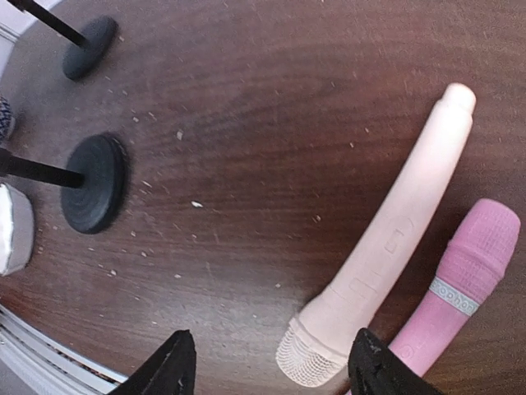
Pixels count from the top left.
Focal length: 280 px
Operator: If the robot must leave behind whichever item appears nearer the top of the photo, which of the pink microphone at (477,255) or the cream microphone at (316,343) does it take?
Robot: the cream microphone
Operator: Using screen coordinates where y increases downward, is the dy needed to move a cursor from the pink microphone at (477,255) to the cream microphone at (316,343) negative or positive?
Robot: positive
Operator: Suppose the cream microphone at (316,343) stays put and the pink microphone at (477,255) is blown toward it. Would the pink microphone at (477,255) drift to the right in the photo?
Robot: no
Operator: If this photo were flipped top-to-bottom, would the pink microphone at (477,255) appear to the right or left of the cream microphone at (316,343)?
Robot: right
